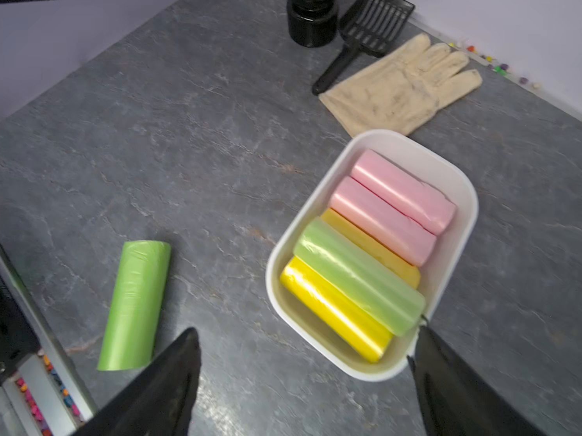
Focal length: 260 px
| lateral correction for the yellow roll at (366, 335) | right |
| required lateral move for the pink roll at (354, 200) | right |
| Euclidean distance to the green roll at (145, 256) from fingertips | 0.281 m |
| fingertip plane to the pink roll at (354, 200) | 0.221 m |
| forward distance from the jaw tips along the gripper's axis to the yellow roll at (366, 335) | 0.115 m |
